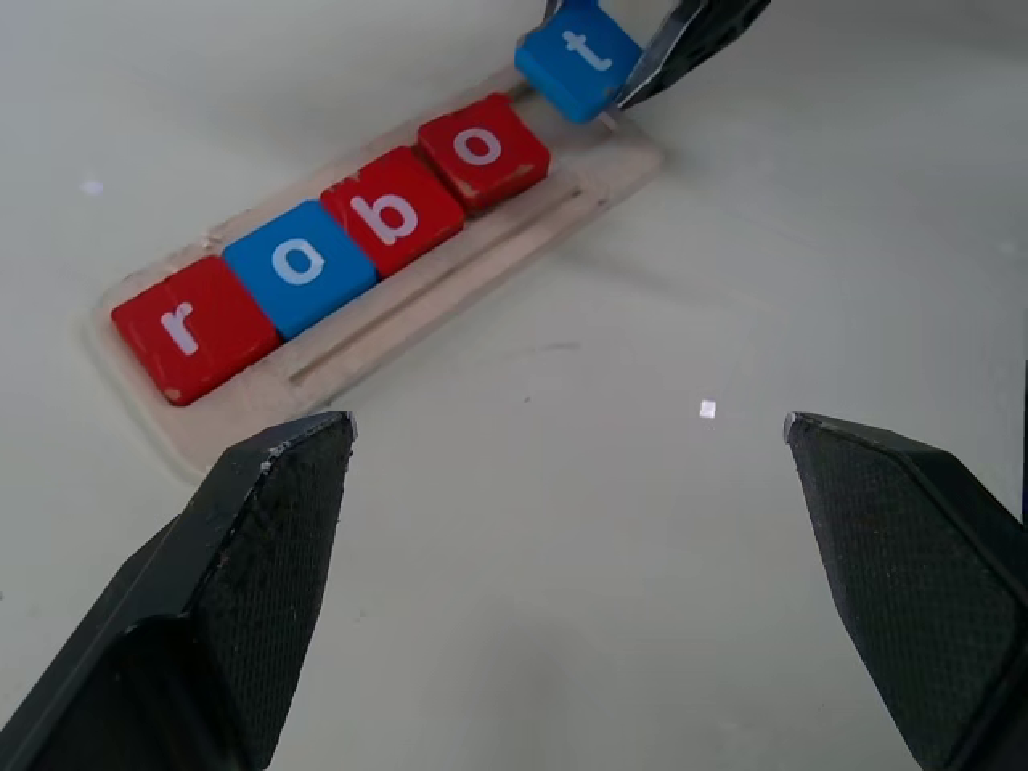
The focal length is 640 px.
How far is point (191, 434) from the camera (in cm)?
15.0
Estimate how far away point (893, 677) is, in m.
0.076
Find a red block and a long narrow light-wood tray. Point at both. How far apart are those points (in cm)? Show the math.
Red block: at (195, 328), depth ≈ 15.5 cm
Long narrow light-wood tray: at (604, 159), depth ≈ 19.6 cm
Gap in the image plane ≈ 12.1 cm
Depth gap = 19.6 - 15.5 = 4.1 cm
Straight-line distance = √(gap in the image plane² + depth gap²) = √(12.1² + 4.1²) = 12.8 cm
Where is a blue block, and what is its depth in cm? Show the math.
Location: (297, 264)
Opposite edges: (253, 296), (347, 235)
Span in pixels = √((347 - 253)² + (296 - 235)²) = 112 px
Actual span ≈ 2.9 cm
Depth = focal length × actual span / span in pixels = 640 × 2.9 / 112 = 16.6 cm
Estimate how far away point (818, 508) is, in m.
0.094
